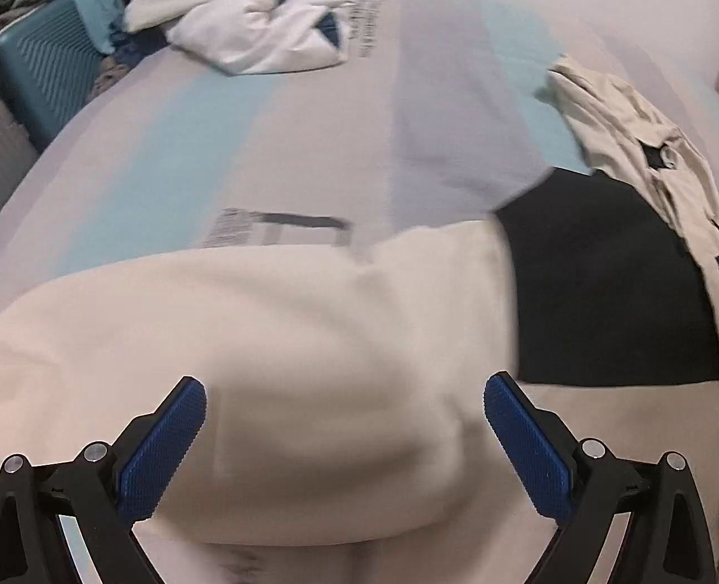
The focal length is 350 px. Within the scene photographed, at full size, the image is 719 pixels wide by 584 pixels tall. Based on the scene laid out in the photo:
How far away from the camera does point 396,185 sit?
25.4 centimetres

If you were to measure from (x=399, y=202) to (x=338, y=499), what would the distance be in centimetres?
19.7

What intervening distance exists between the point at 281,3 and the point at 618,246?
20.24 inches

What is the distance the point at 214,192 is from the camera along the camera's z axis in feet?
0.841

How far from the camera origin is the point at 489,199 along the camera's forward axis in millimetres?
245

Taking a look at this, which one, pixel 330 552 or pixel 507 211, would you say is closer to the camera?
pixel 330 552

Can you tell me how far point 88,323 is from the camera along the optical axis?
0.495ft

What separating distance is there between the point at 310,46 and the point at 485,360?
404mm

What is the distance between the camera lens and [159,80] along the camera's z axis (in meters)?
0.398

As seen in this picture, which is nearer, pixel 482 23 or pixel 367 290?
pixel 367 290

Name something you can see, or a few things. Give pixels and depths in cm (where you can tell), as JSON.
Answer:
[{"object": "striped bed", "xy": [292, 143], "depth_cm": 28.5}, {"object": "teal suitcase", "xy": [40, 70]}]

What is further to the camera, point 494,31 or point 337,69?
point 494,31

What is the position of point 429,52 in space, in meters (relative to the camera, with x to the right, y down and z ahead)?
(0.102, -0.332, 0.389)

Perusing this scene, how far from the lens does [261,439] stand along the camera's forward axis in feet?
0.409

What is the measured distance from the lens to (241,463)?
12.0 centimetres

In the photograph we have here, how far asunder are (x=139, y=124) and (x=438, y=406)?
1.469 feet

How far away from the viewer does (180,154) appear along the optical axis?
28.9 centimetres

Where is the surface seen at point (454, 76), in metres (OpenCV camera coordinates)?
(0.120, -0.263, 0.353)
